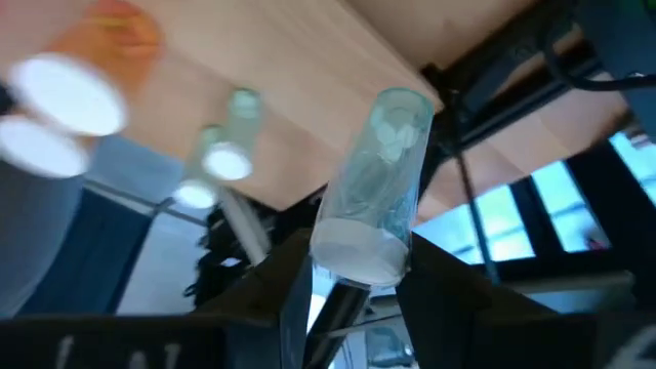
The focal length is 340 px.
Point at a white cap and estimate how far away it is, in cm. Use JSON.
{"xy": [356, 249], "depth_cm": 8.6}
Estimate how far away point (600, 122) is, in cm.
28.7
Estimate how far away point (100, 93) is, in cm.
15.7
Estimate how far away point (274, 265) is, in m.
0.075
